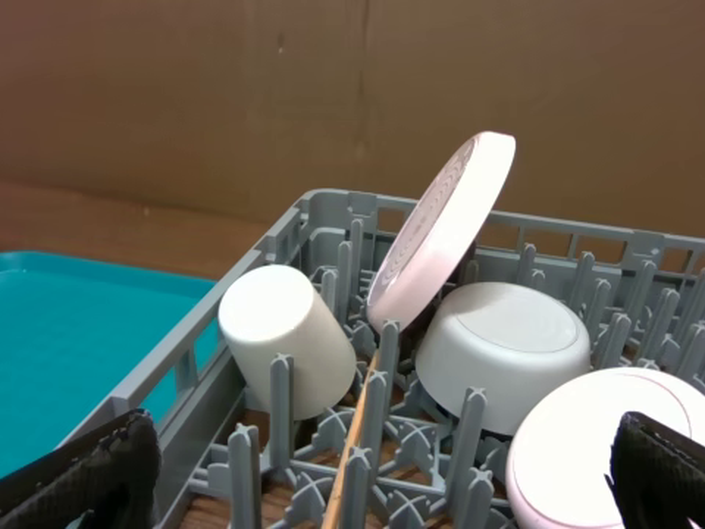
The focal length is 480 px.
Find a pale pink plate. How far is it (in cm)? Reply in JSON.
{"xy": [454, 206], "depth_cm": 29.4}
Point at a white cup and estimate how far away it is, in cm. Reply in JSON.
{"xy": [275, 316], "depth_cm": 26.6}
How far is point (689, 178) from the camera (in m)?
0.536
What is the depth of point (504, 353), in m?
0.277
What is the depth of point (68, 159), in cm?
68.8
